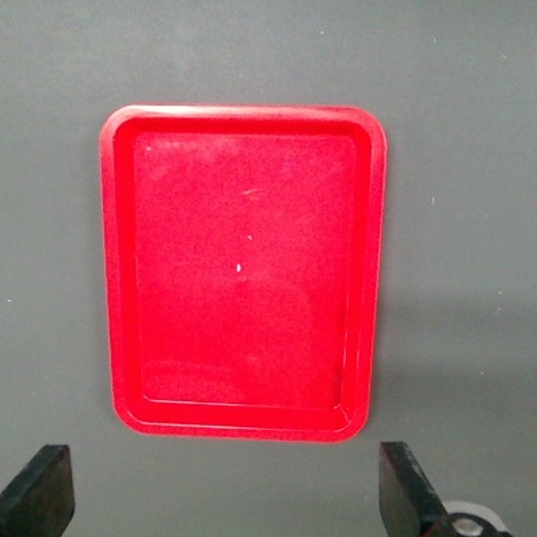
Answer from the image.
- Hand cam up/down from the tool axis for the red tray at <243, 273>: Up.
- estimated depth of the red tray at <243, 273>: 53.3 centimetres.
